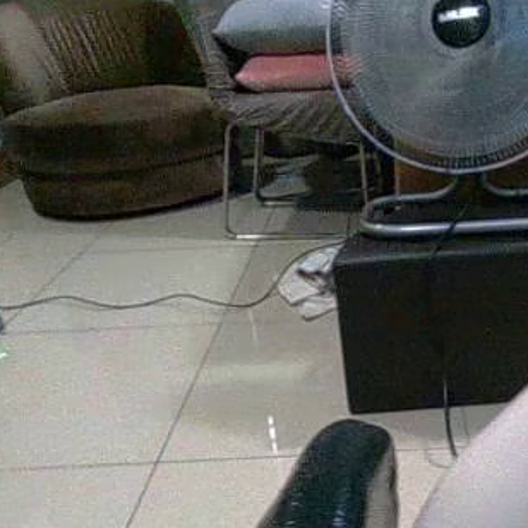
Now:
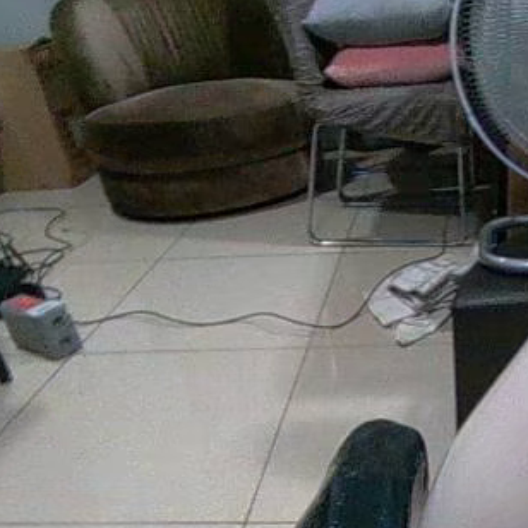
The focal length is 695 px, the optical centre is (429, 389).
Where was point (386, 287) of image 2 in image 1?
[294, 270]
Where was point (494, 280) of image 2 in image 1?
[373, 245]
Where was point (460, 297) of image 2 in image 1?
[339, 258]
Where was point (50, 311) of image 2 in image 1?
out of view
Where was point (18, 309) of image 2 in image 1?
out of view
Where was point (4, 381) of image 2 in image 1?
out of view
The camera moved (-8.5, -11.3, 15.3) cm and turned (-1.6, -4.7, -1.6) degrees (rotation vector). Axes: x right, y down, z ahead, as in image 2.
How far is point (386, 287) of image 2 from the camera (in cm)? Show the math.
Same point in image 1: (294, 270)
Lens distortion: small
With the camera's turn undone = (294, 270) rotated by (1.6, 4.7, 1.6) degrees = (355, 249)
Disparity in y = 249 − 287 = -38 px
Pixels from centre = 249 − 389 = -140 px
Depth = (focal length × move down − pixels from centre × move ahead) / disparity = (695 × (-11.3) − (-140) × 15.3) / (-38) = (-7853.5 − (-2142)) / (-38) = -5711.5 / (-38) = 150.3 cm
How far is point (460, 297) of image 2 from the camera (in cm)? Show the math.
Same point in image 1: (339, 258)
Lens distortion: small
With the camera's turn undone = (339, 258) rotated by (1.6, 4.7, 1.6) degrees = (400, 237)
Disparity in x = 400 − 460 = -60 px
Pixels from centre = 400 − 429 = -29 px
Depth = (focal length × move right − pixels from centre × move ahead) / disparity = (695 × (-8.5) − (-29) × 15.3) / (-60) = (-5907.5 − (-443.7)) / (-60) = -5463.8 / (-60) = 91.1 cm
